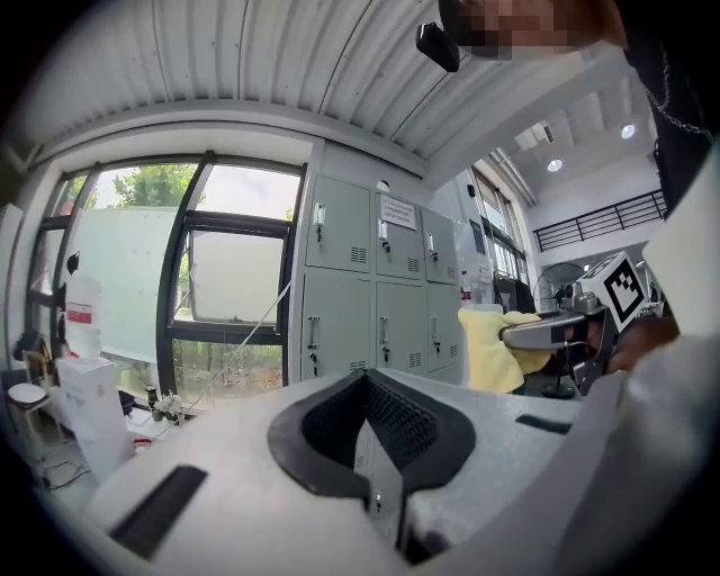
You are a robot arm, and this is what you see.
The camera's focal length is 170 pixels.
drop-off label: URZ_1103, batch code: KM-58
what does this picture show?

it shows a gripper's view of a bright room with windows, grey-green lockers and a person on the right near a yellow cloth.

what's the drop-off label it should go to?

URZ_1103

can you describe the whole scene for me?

this is a wide fisheye view of a bright indoor space with big dark-framed windows on the left and a metal cabinet with several doors in the middle. a dark gripper with textured inner faces is in the foreground. on the right, someone in dark clothing is by another device holding a yellow cloth.

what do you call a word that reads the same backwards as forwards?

it's called a palindrome.

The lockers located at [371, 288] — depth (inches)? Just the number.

27.1

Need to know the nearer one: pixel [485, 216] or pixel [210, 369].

pixel [210, 369]

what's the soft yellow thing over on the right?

it looks like a yellow cloth.

